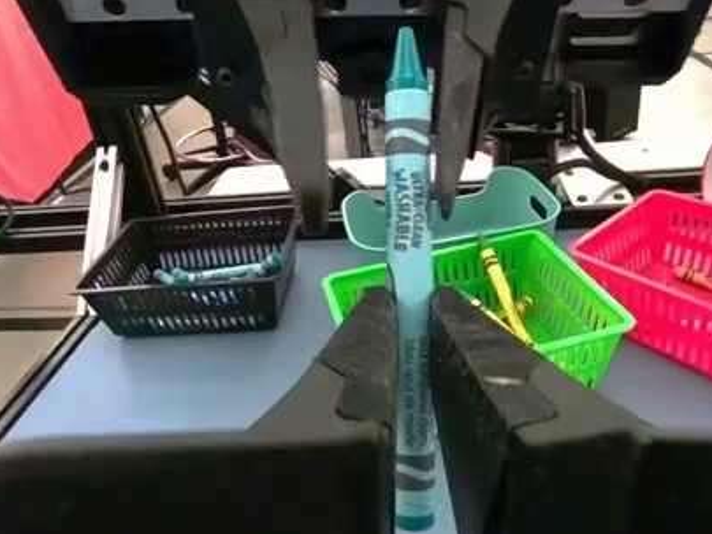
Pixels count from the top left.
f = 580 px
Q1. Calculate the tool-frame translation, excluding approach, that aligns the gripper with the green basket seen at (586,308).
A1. Right 124 mm, then down 108 mm.

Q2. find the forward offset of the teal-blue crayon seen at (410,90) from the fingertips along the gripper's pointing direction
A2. 14 mm.

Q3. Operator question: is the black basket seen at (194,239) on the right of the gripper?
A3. Nope.

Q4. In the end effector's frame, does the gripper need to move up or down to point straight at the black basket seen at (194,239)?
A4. Down.

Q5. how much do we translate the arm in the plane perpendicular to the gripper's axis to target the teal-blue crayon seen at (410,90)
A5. Left 0 mm, then up 42 mm.

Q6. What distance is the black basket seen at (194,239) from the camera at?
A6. 501 mm.

